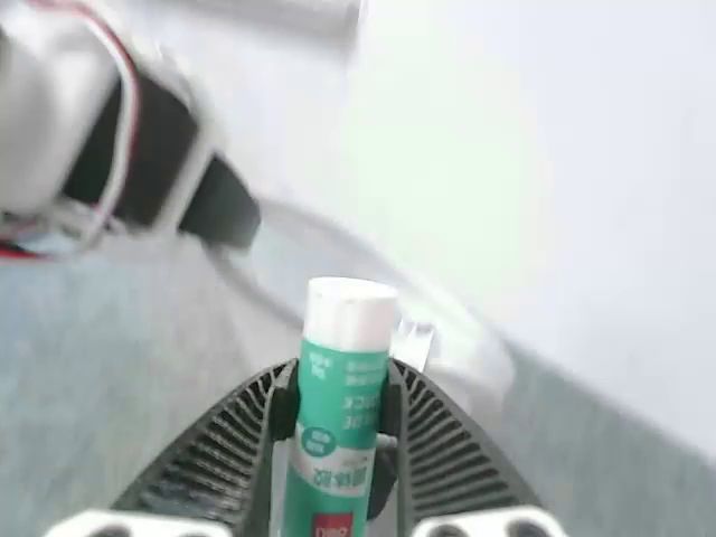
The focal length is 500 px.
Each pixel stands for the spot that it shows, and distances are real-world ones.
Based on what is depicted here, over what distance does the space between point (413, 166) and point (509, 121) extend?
5.00 inches

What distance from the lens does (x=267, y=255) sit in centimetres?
51.6

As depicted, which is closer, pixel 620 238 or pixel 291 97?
pixel 620 238

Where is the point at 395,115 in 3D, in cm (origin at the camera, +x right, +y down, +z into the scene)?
(3.3, -17.7, 58.0)

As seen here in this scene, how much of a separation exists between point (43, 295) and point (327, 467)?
0.39 m

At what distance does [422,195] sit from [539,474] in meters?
0.33

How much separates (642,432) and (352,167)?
0.43 metres

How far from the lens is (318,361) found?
11.5 centimetres

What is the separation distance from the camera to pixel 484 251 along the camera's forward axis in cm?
53.0

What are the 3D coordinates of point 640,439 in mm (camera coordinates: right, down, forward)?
(206, 128, 381)

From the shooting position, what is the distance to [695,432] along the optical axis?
0.41 m

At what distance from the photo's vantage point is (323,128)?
0.67m

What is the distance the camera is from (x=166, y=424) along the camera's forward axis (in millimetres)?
318

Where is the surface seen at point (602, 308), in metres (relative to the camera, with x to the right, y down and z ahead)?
(0.212, 0.035, 0.455)

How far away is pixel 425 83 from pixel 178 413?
40.7cm

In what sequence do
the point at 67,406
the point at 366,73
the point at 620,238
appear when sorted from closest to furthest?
the point at 67,406 → the point at 620,238 → the point at 366,73

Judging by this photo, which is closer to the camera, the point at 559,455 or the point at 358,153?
the point at 559,455

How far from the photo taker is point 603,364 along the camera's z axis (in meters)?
0.46

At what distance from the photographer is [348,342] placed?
113 millimetres

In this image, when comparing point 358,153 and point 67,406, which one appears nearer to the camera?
point 67,406

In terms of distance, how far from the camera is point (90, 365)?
0.35m

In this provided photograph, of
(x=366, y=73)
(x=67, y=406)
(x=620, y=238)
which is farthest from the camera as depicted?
(x=366, y=73)

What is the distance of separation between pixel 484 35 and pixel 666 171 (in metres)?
0.21
